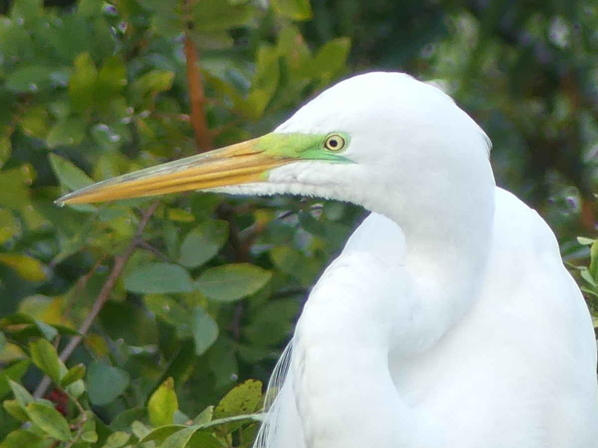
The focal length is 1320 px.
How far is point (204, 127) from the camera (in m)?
0.762
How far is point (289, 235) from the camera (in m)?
0.770
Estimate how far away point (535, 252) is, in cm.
74.3
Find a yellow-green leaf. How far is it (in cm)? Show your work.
Position in the image: (232, 281)
Opposite edges: (197, 286), (271, 276)
Apparent span = √((271 − 197)² + (286 − 276)²) = 75 px
Real span ≈ 4.1 cm
Depth = focal length × real span / apparent span = 1320 × 4.1 / 75 = 72.2 cm
